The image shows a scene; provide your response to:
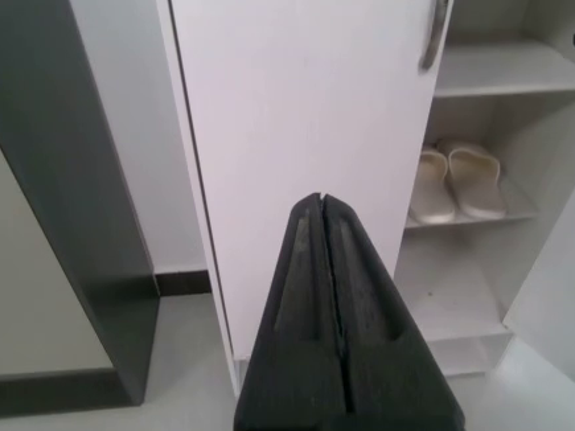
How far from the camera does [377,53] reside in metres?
0.40

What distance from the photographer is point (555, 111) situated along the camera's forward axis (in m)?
0.60

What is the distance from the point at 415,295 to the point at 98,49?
659mm

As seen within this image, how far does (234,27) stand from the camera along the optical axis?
366 millimetres

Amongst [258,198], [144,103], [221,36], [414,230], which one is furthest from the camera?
[414,230]

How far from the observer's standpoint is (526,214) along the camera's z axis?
65.9 centimetres

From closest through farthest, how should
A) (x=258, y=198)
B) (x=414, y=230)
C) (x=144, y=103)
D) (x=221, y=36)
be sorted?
1. (x=221, y=36)
2. (x=258, y=198)
3. (x=144, y=103)
4. (x=414, y=230)

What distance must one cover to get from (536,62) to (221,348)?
724mm

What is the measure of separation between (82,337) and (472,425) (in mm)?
673

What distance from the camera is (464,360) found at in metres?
0.81

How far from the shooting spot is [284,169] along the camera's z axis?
466 millimetres

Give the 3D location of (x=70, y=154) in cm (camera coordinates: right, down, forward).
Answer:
(-27.9, -7.8, 56.0)

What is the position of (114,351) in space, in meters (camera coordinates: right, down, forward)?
(-0.266, 0.208, 0.660)

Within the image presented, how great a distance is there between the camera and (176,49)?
0.37 metres

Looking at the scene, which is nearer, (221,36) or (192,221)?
(221,36)

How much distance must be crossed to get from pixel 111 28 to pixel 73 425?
670mm

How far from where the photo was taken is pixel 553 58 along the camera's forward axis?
0.58 meters

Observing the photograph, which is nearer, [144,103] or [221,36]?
[221,36]

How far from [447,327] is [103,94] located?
685 millimetres

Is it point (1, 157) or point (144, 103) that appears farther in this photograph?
point (144, 103)

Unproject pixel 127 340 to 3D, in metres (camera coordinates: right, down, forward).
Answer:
(-0.270, 0.210, 0.726)

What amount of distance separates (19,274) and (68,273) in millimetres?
56

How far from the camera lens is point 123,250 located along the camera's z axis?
0.74 meters
